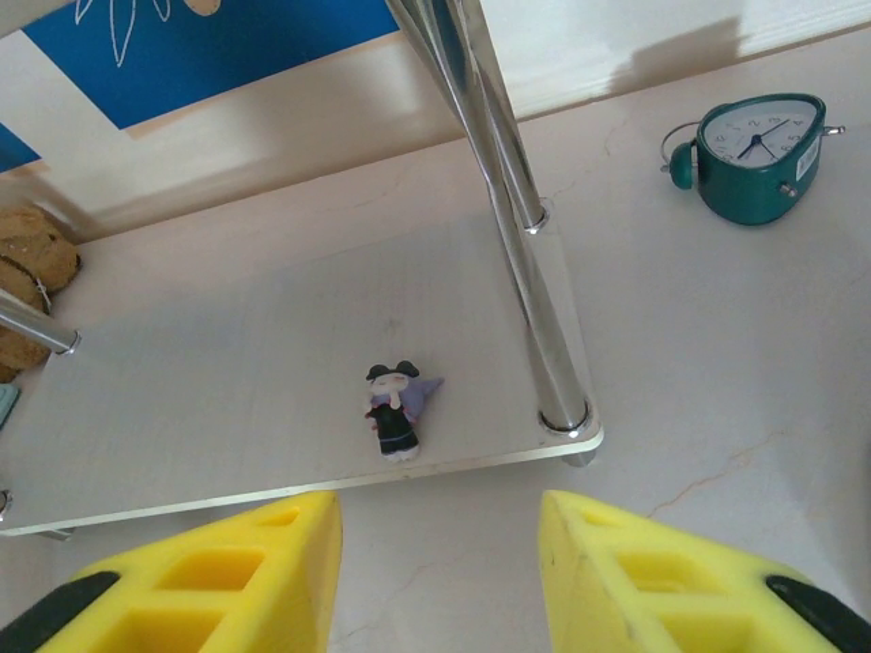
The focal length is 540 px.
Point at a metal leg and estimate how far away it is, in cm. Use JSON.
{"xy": [445, 30], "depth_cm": 12.8}
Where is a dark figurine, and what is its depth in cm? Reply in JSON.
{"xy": [398, 391], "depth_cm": 31.9}
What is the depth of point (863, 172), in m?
0.397
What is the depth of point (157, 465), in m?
0.397
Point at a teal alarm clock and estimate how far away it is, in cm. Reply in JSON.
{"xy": [757, 146], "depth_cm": 37.9}
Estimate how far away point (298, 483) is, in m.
0.348
